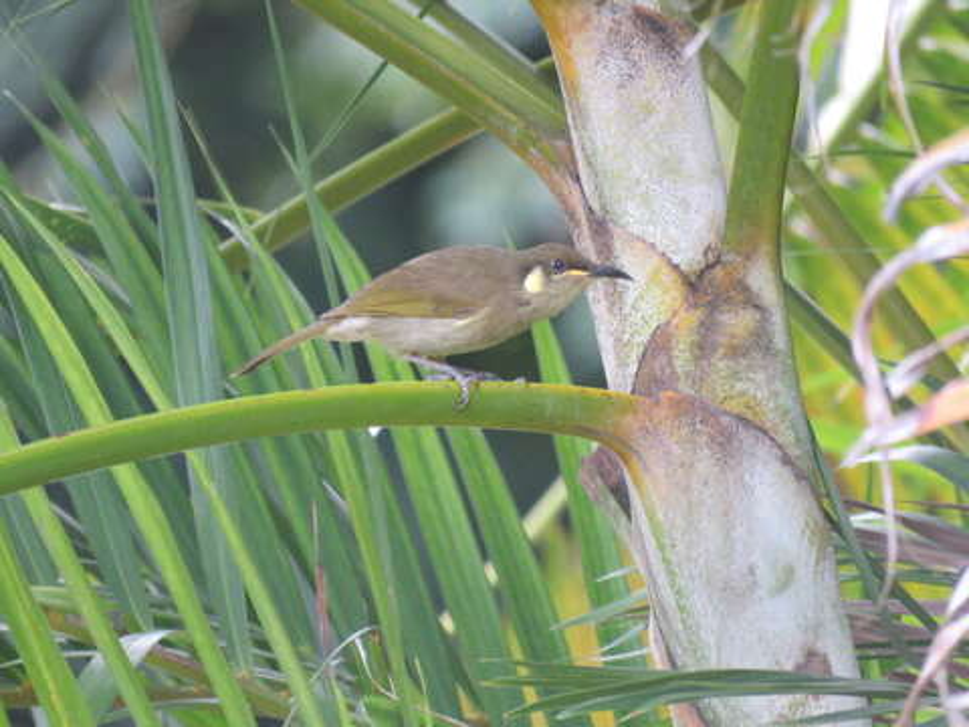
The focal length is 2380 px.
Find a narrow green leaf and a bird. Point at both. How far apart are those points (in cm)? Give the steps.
Narrow green leaf: at (580, 499), depth: about 84.6 cm
Bird: at (455, 303), depth: about 97.0 cm
Offset in the image plane: about 8.6 cm
Depth offset = 97.0 - 84.6 = 12.4 cm
Straight-line distance = sqrt(offset in the image plane^2 + depth offset^2) = sqrt(8.6^2 + 12.4^2) = 15.1 cm
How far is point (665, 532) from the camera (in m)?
0.701
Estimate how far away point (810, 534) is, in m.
0.699
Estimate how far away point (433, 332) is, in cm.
95.5
